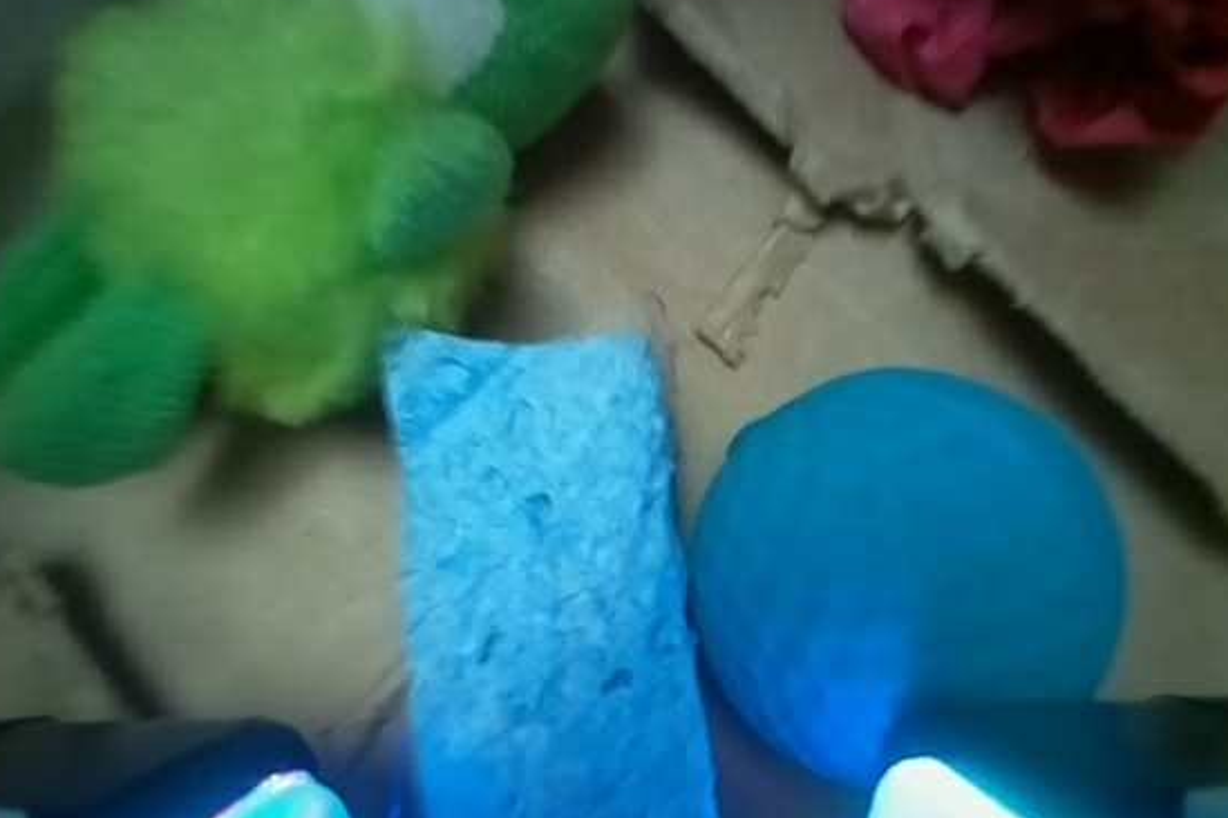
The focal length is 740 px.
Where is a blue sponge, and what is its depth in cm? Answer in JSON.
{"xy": [551, 680], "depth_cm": 6.1}
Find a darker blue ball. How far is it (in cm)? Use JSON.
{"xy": [911, 550], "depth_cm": 5.8}
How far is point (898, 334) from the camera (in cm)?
9.1
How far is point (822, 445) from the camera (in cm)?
6.3
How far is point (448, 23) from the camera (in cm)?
6.3
